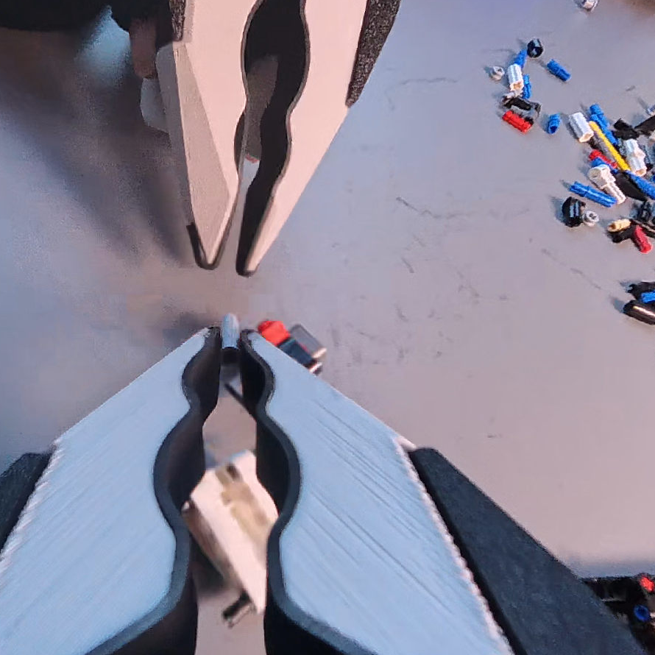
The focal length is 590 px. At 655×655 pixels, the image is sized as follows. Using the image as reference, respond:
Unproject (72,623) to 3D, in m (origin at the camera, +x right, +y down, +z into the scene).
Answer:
(-0.029, 0.034, 0.062)

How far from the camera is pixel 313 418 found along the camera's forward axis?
0.340 ft

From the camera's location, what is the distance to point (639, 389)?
10.97 inches

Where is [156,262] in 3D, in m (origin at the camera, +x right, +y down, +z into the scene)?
(-0.065, -0.023, 0.218)

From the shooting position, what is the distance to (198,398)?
11.4 centimetres

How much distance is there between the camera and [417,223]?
0.286 meters

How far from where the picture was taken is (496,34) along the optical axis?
1.366 feet

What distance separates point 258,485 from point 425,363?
9.6cm

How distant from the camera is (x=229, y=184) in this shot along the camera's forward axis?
0.188 meters

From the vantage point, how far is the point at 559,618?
7.2cm

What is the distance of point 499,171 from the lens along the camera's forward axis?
334 millimetres

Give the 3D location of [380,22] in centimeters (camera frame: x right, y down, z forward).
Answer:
(1.5, -9.9, 21.5)

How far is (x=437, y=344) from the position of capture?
0.817 ft
